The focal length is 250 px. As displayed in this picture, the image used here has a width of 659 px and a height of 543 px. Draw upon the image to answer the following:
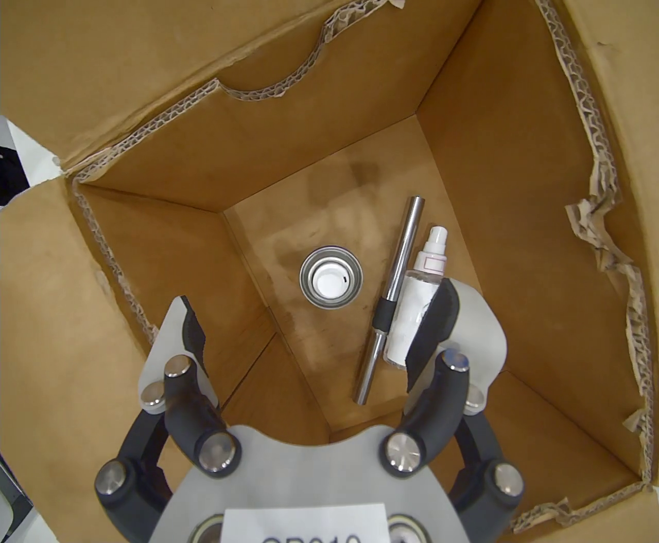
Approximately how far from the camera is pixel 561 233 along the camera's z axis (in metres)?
0.130

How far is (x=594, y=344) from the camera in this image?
13.3 cm

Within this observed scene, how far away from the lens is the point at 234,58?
0.329ft

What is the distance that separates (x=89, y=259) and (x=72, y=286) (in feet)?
0.058

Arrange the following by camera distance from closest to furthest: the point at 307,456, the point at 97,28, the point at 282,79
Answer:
the point at 307,456 < the point at 97,28 < the point at 282,79

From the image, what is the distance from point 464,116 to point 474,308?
15.7 cm

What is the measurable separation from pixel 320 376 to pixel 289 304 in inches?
3.60

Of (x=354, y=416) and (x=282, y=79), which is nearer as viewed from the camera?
(x=282, y=79)

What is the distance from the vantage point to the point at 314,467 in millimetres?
55

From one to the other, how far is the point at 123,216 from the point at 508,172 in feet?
0.770

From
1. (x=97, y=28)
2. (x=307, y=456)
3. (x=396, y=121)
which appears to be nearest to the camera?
(x=307, y=456)

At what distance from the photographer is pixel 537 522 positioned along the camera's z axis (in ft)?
0.447

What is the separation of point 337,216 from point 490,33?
0.172 metres

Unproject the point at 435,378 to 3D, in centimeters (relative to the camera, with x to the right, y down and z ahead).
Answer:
(3.3, 3.2, 7.3)

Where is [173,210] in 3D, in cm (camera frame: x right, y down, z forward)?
(-11.6, -4.6, 18.9)

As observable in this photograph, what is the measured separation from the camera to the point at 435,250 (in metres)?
0.234

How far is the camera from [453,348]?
0.080 metres

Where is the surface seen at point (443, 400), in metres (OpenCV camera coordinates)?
(0.033, 0.036, 0.067)

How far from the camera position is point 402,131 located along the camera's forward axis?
0.237m

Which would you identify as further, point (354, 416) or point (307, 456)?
point (354, 416)

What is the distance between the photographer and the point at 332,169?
0.816 ft

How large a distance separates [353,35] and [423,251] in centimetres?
18.0

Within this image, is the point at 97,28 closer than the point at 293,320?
Yes
